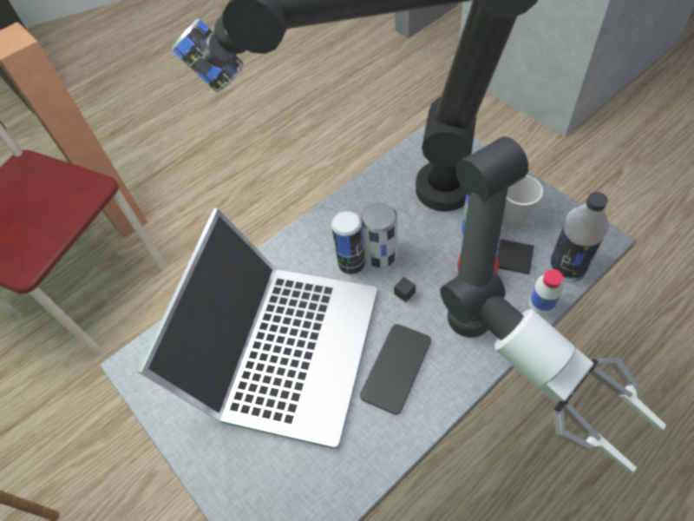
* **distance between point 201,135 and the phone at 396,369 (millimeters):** 1849
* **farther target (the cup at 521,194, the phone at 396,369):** cup
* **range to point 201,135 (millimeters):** 2486
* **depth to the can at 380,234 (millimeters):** 986
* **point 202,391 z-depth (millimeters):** 894
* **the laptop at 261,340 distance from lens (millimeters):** 999
